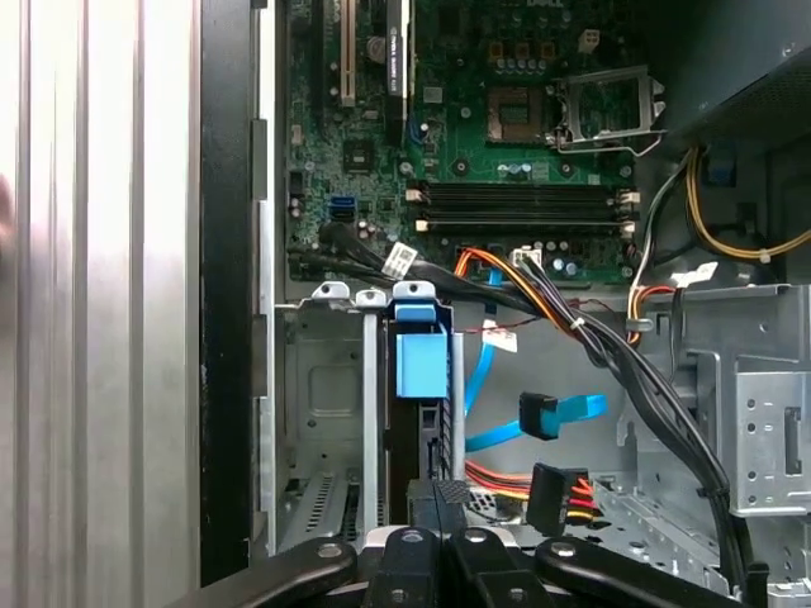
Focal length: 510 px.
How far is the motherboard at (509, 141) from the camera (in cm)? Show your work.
Real size ~ 23.5 cm
Edges: (289, 136), (636, 144)
Apparent size = sqrt((636 - 289)**2 + (144 - 136)**2) = 347 px
Distance from the camera = focal length * real size / apparent size = 510 * 23.5 / 347 = 34.5 cm
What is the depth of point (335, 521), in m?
0.26
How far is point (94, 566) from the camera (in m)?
0.35
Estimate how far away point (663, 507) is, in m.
0.32
